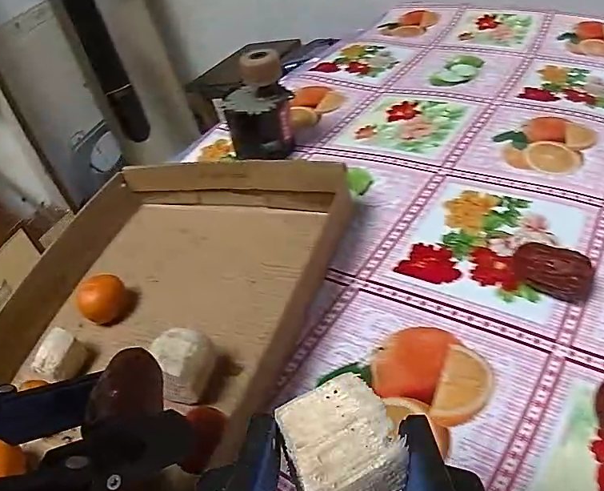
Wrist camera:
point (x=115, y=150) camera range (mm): 2265
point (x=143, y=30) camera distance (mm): 1819
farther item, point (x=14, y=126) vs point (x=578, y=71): point (x=14, y=126)
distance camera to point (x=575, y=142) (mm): 336
